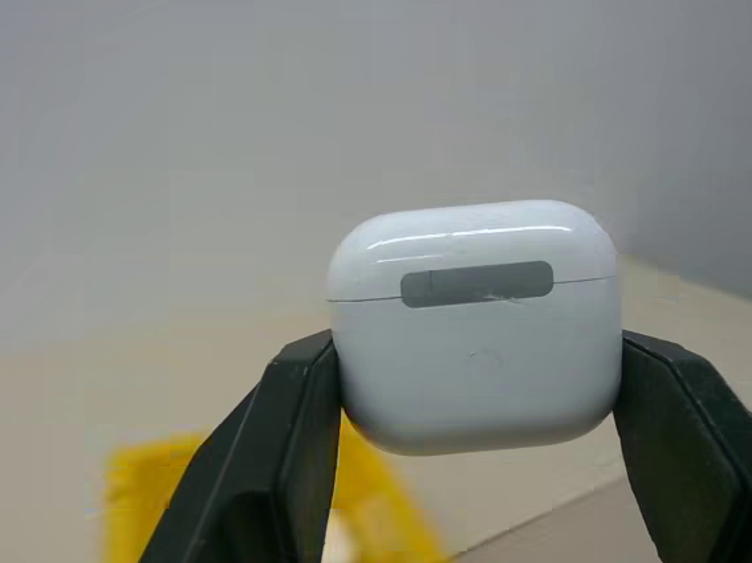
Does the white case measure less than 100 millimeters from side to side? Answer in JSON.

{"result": true}

